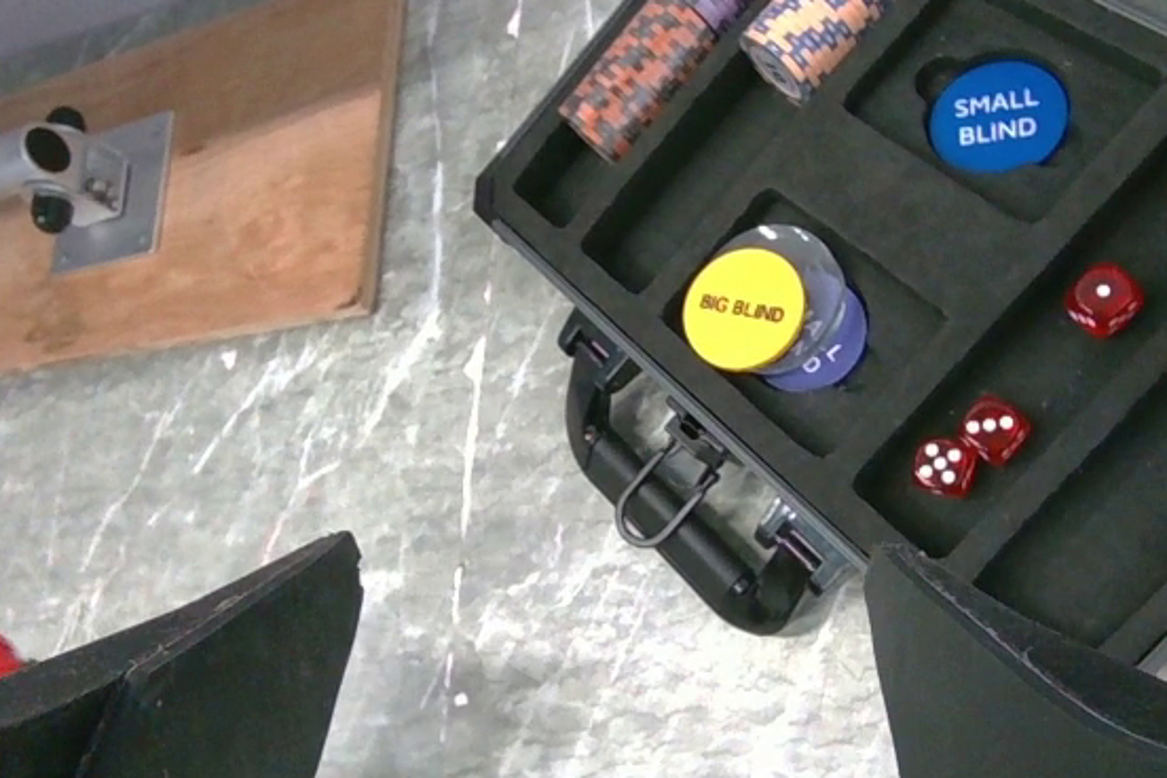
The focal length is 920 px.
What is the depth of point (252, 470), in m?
0.513
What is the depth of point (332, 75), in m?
0.538
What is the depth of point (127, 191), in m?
0.589
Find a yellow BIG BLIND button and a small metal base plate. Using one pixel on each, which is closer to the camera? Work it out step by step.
Yellow BIG BLIND button: pixel (743, 301), depth ≈ 34.9 cm
Small metal base plate: pixel (108, 242), depth ≈ 58.7 cm
Comparison: 34.9 < 58.7
Closer to the camera: yellow BIG BLIND button
